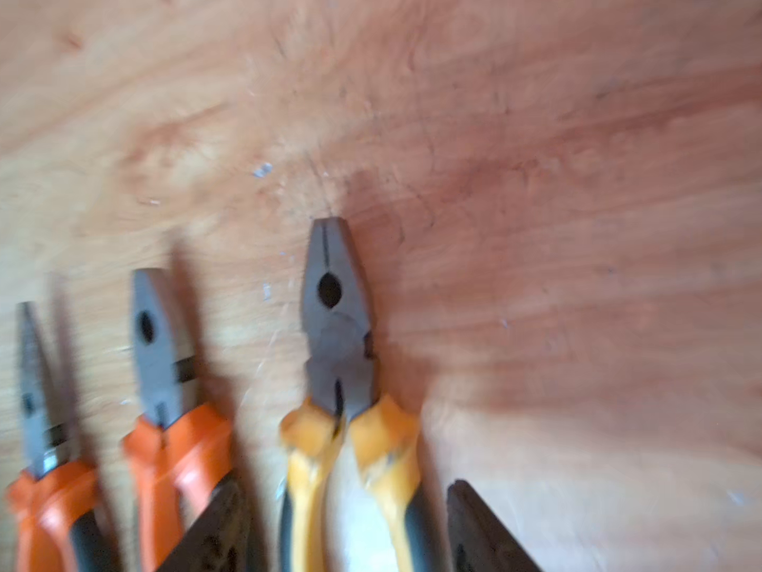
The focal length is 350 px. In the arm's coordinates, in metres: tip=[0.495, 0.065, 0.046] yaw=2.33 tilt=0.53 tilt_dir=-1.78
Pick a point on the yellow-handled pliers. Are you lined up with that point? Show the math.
Yellow-handled pliers: at (343, 403)
Where the gripper would land: (363, 476)
Offset right in the picture: about -0.008 m
Offset up in the picture: about 0.019 m
Picture right, in the arm's axes = (cos(yaw), sin(yaw)) = (cos(2.33), sin(2.33)) = (-0.688, 0.725)
Picture up, in the arm's axes = (-sin(yaw), cos(yaw)) = (-0.725, -0.688)
Move = offset right * picture right + offset up * picture up = -0.008 * (-0.688, 0.725) + 0.019 * (-0.725, -0.688) = (-0.008, -0.019) m
New position = tip + move = (0.495, 0.065) + (-0.008, -0.019) = (0.487, 0.046) m
Distance to move = sqrt((-0.008)^2 + (-0.019)^2) = 0.021 m
Lined up (within 0.02 m)? 0.021 >= 0.02, so no
